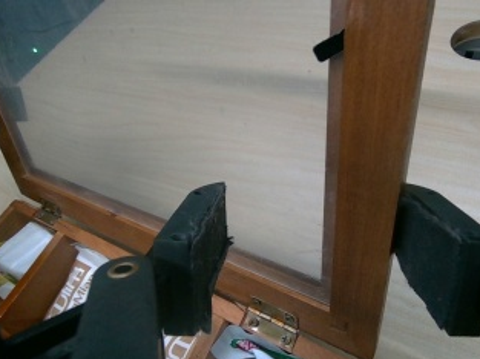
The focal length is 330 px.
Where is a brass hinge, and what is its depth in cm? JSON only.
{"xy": [269, 322], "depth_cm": 14.0}
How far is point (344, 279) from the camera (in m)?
0.098
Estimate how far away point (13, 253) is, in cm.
21.3
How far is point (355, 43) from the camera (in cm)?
7.1
